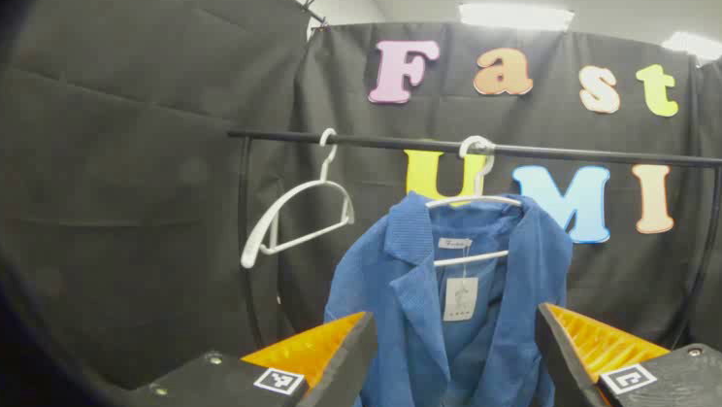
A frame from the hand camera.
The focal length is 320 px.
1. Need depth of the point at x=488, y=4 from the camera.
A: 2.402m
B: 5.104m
A
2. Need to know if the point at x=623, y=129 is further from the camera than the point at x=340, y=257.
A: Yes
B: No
B
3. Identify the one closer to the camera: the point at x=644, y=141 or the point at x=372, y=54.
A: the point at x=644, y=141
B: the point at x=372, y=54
A
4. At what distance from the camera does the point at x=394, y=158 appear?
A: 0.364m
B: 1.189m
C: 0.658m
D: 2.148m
B
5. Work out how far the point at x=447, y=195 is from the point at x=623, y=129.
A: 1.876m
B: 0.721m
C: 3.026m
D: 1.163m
B
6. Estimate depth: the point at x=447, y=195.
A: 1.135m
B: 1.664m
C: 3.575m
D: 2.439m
A
